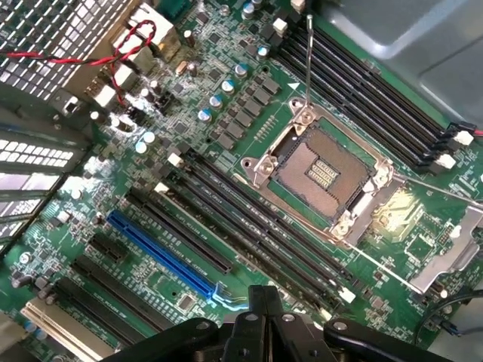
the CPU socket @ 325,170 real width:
5.7 centimetres
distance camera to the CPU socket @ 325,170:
21.7 centimetres
